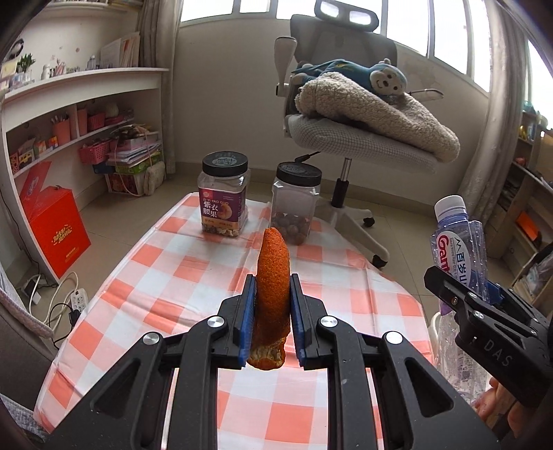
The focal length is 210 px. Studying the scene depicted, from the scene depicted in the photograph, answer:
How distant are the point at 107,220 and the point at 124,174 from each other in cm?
29.1

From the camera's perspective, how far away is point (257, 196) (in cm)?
119.7

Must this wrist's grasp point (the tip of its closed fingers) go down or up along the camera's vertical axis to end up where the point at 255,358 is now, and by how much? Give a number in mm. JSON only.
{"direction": "down", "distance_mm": 36}

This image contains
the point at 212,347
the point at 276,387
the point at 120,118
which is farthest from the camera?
the point at 120,118

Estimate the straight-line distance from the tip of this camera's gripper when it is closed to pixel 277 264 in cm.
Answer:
2.3

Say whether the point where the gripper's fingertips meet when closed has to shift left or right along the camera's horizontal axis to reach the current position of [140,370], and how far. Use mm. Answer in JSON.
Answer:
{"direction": "left", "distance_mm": 43}

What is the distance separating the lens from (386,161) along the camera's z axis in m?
0.460

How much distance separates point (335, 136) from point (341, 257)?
0.268 metres

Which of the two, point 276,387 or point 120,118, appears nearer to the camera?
point 276,387

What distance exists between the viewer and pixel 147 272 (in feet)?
1.168

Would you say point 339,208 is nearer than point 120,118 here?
Yes

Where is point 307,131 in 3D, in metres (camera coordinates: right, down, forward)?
(0.081, -0.229, 0.457)

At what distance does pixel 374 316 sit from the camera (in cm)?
32.5

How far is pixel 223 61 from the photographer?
36.12 inches

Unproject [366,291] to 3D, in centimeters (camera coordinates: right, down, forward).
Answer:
(18.3, 12.0, 37.2)

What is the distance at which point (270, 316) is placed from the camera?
0.104 metres

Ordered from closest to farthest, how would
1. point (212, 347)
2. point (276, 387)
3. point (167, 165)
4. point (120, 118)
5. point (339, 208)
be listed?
point (212, 347)
point (276, 387)
point (339, 208)
point (120, 118)
point (167, 165)

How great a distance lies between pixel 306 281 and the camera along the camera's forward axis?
0.387 metres

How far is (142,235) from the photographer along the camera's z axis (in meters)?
0.836

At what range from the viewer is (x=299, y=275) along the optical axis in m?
0.397

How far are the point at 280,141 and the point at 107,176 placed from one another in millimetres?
1145

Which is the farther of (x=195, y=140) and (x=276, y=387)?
(x=195, y=140)

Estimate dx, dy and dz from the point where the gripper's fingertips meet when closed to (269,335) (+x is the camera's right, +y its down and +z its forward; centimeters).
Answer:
(-0.1, 2.2, -2.8)

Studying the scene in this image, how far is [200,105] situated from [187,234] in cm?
100.3

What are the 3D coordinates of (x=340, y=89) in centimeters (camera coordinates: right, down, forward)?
(16.1, -32.8, 40.6)

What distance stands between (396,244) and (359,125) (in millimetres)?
718

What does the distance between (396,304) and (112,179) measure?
4.994 ft
